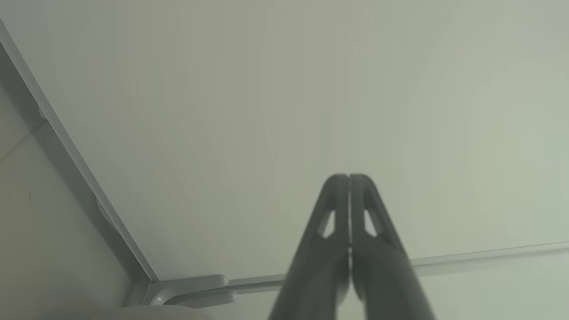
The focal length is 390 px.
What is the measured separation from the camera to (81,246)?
0.865 meters

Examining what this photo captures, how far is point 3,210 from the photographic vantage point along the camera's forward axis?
698 millimetres

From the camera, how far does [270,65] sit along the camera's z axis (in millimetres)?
633

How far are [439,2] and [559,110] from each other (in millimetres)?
276

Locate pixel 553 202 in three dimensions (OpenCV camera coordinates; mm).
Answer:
(508, 82, 662)

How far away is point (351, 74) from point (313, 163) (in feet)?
0.657

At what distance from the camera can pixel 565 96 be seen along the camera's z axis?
21.41 inches

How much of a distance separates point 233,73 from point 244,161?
178mm

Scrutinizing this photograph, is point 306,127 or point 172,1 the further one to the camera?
point 306,127

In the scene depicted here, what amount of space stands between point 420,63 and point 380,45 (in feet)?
0.216

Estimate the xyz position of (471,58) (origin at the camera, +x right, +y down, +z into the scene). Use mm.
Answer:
(274, -151, 532)

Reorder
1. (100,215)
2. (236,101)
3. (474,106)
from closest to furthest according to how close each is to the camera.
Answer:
(474,106), (236,101), (100,215)

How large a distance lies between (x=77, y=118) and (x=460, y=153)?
65.8 cm

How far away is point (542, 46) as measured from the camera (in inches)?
19.78

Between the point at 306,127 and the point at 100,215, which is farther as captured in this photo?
the point at 100,215

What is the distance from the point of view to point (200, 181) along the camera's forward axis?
2.609ft

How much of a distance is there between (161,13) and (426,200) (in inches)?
21.12

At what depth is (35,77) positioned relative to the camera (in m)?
0.680

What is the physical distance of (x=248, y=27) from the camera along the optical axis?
0.599m

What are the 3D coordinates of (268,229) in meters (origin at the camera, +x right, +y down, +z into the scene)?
(-0.032, 0.151, 0.872)

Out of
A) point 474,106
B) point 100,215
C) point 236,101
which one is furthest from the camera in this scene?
point 100,215

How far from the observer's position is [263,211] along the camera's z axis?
0.836 m

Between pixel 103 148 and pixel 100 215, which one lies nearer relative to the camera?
pixel 103 148
